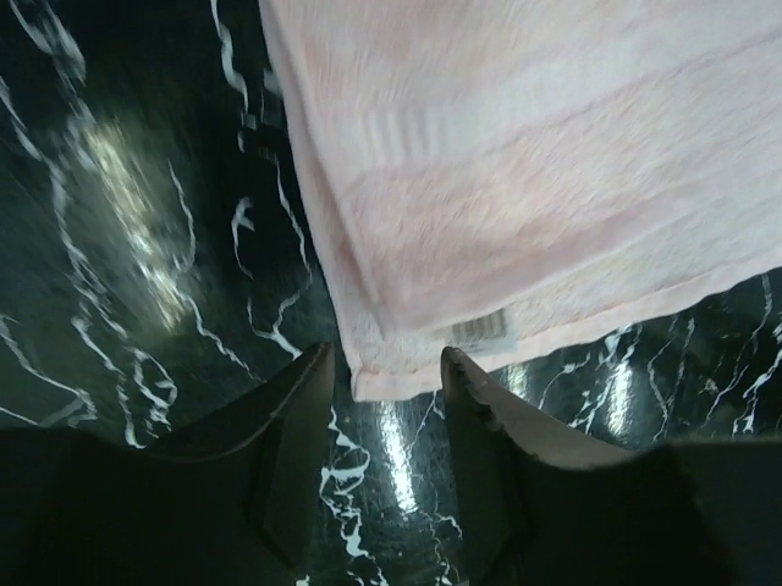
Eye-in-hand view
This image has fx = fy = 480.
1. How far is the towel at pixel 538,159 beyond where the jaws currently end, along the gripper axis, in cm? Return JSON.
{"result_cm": 7.8}
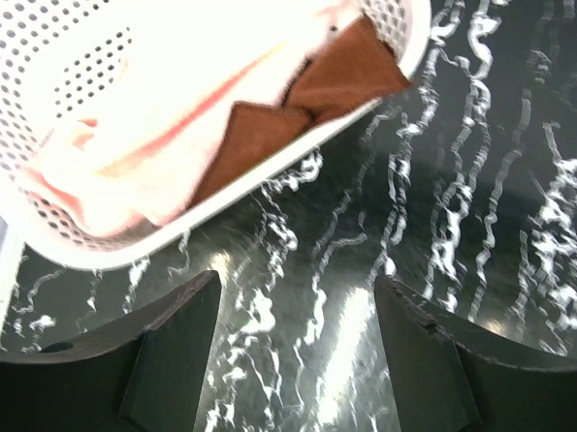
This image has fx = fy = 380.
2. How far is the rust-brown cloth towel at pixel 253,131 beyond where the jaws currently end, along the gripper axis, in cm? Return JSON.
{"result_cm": 16.2}
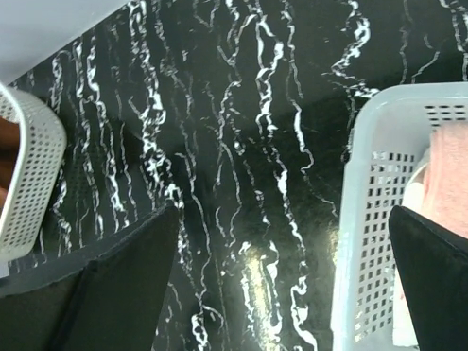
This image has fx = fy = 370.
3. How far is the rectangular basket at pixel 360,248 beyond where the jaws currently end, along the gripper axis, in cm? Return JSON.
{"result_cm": 6.2}
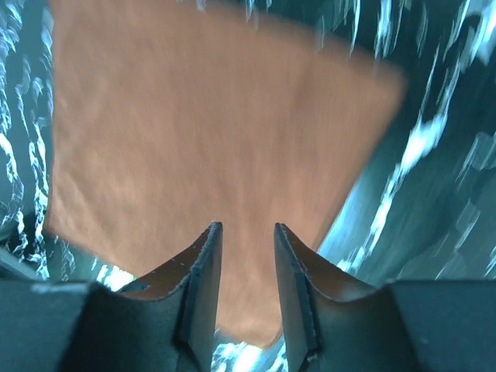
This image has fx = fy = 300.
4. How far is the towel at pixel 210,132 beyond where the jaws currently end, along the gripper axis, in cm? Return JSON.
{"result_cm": 11.9}
